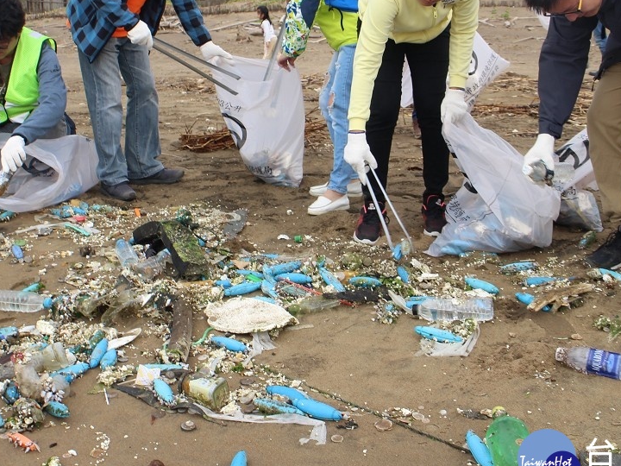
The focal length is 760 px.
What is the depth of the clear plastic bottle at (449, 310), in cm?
298.0
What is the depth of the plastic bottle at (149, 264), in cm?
345.5
